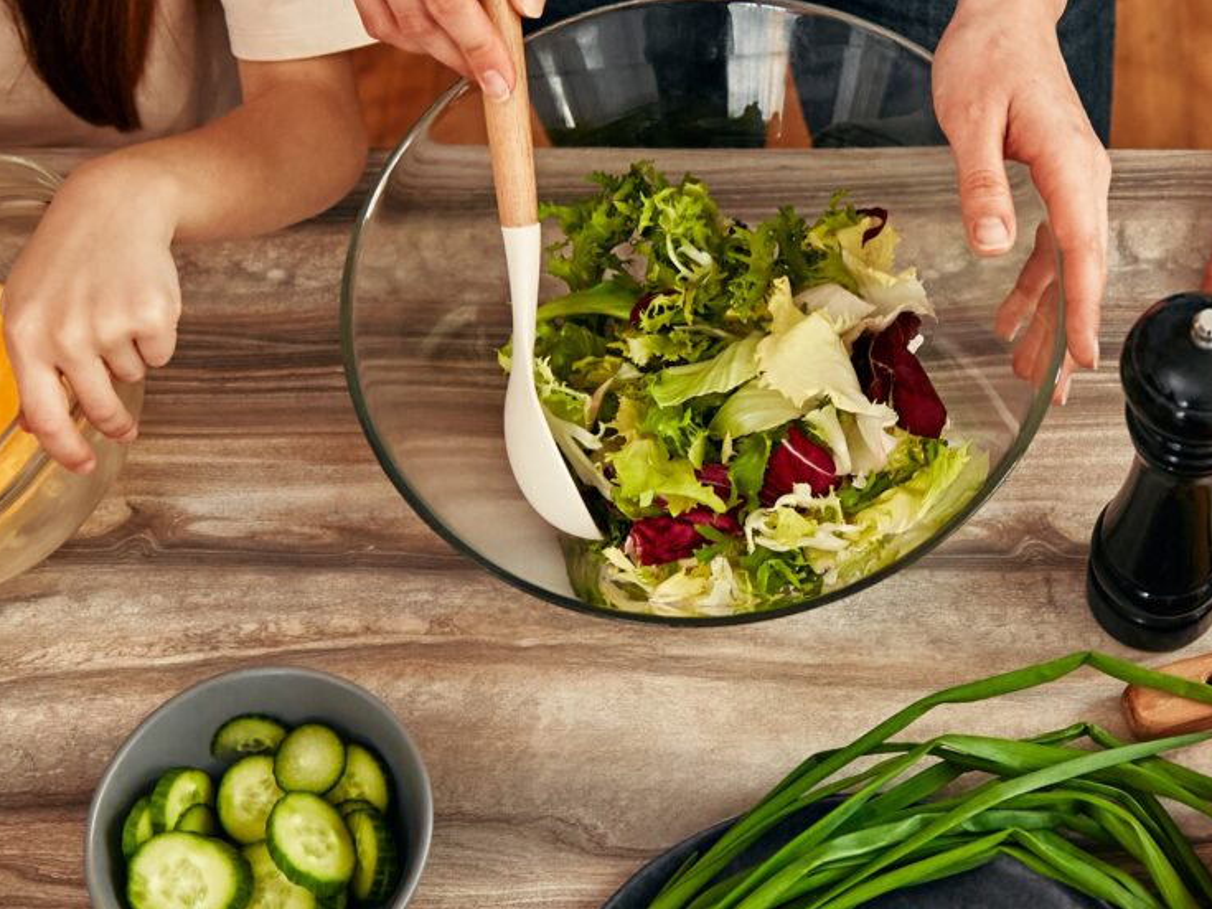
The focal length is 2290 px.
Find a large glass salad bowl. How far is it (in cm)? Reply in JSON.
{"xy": [696, 317], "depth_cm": 87.0}
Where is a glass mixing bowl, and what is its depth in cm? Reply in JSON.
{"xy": [704, 127], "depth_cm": 96.0}
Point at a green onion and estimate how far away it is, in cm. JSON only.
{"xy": [856, 861], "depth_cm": 82.7}
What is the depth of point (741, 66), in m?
0.942
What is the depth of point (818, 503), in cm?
83.4
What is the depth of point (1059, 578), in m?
0.912
